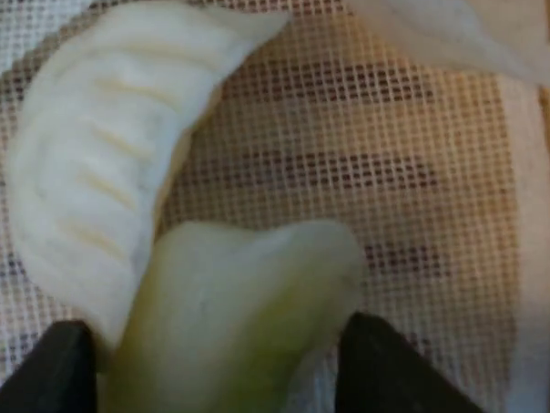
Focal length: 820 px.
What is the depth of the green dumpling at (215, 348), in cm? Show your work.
True size ≈ 2.4 cm
Opposite edges: (132, 310), (300, 388)
Apparent size = sqrt((300 - 132)^2 + (388 - 310)^2) = 185 px
Depth = focal length * true size / apparent size = 820 * 2.4 / 185 = 10.6 cm
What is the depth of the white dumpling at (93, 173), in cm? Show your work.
True size ≈ 4.3 cm
Opposite edges: (36, 284), (184, 2)
Apparent size = sqrt((184 - 36)^2 + (284 - 2)^2) = 318 px
Depth = focal length * true size / apparent size = 820 * 4.3 / 318 = 11.1 cm
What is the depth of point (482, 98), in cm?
13.2
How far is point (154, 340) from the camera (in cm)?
10.1
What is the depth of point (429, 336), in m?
0.130
